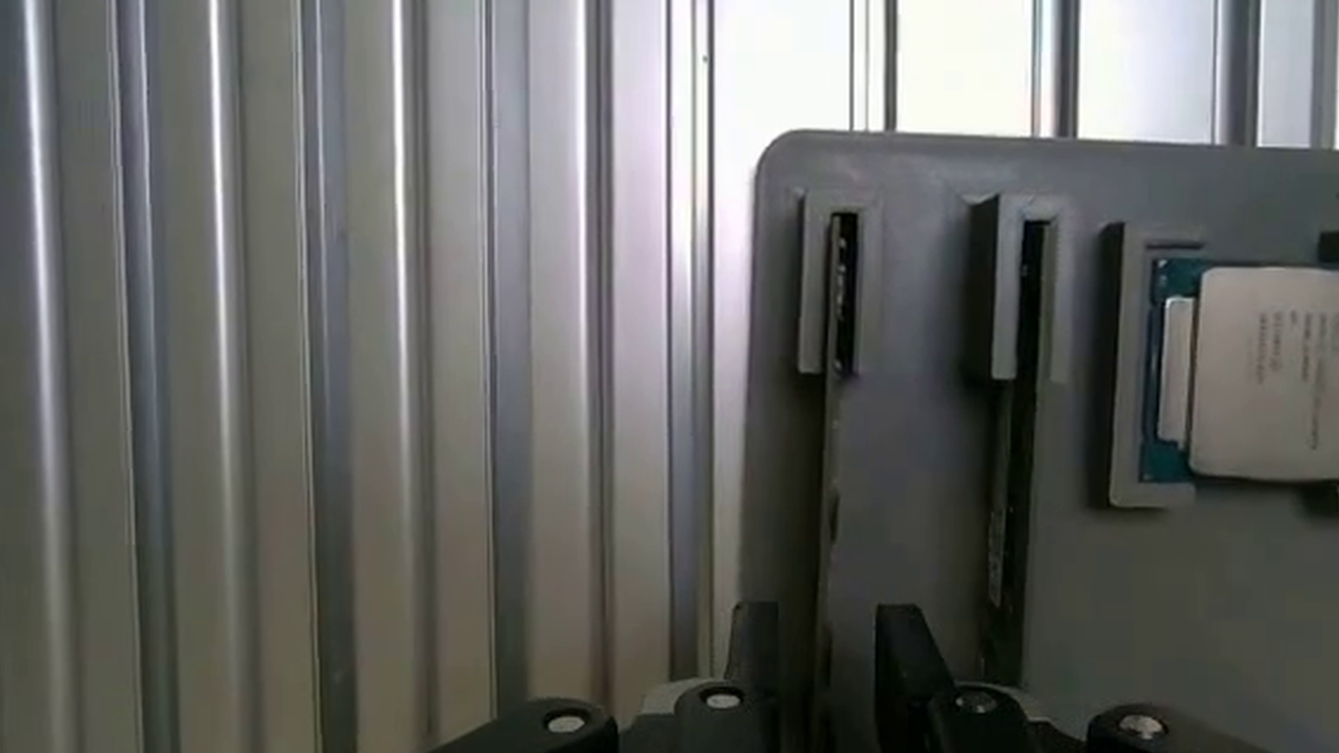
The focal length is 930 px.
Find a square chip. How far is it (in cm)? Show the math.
Pixel: (1278, 361)
Endpoints: (1273, 481), (1280, 266)
Span in pixels = sqrt((1280 - 1273)**2 + (481 - 266)**2) = 215 px
Physical span ~ 4.3 cm
Depth = focal length * physical span / span in pixels = 930 * 4.3 / 215 = 18.6 cm
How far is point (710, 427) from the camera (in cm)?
20.6
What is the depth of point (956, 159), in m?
0.196
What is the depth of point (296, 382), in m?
0.206
